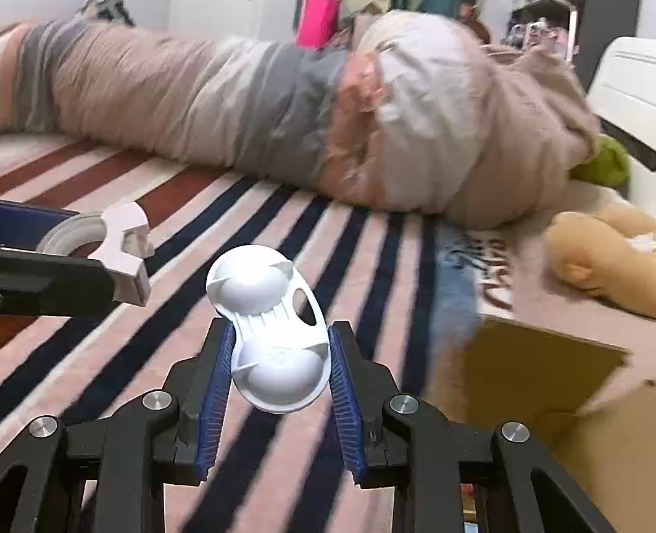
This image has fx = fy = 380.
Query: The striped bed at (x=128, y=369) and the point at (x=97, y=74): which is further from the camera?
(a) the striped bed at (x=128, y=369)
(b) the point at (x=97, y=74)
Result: (b)
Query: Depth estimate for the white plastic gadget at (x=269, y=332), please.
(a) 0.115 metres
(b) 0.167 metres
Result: (a)
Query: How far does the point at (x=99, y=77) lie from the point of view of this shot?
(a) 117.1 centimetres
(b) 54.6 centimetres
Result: (b)
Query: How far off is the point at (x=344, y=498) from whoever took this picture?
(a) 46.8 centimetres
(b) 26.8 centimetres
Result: (b)
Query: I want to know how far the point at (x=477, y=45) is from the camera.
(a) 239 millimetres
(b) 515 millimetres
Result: (b)
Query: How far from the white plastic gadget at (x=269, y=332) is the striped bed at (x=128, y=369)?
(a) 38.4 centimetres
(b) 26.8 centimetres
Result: (b)
